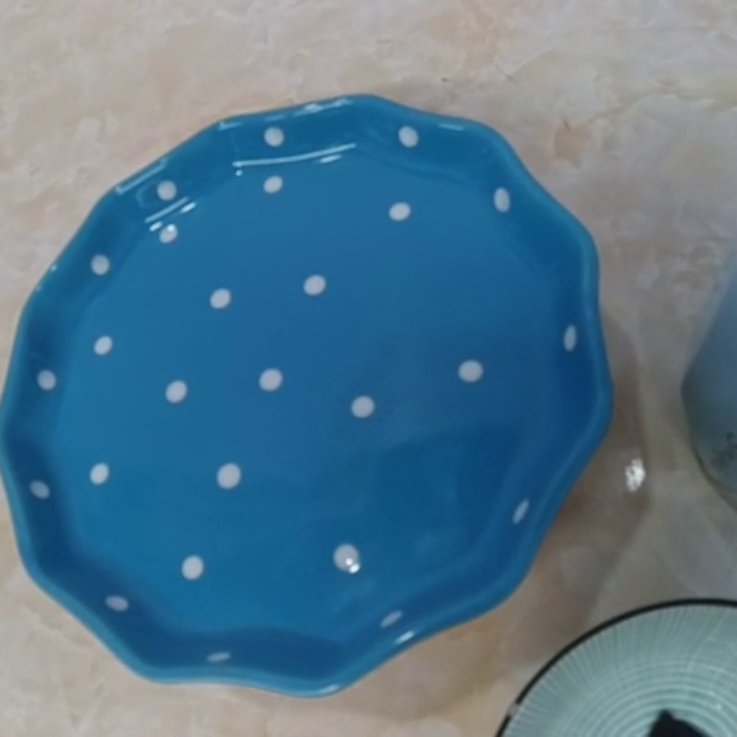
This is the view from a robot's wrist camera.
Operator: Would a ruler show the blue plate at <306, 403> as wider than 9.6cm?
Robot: Yep.
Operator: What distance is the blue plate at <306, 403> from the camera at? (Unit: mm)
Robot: 237mm.
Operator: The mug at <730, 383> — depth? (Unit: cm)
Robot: 18.0cm.
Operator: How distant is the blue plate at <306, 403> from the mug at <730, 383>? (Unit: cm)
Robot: 11.9cm.
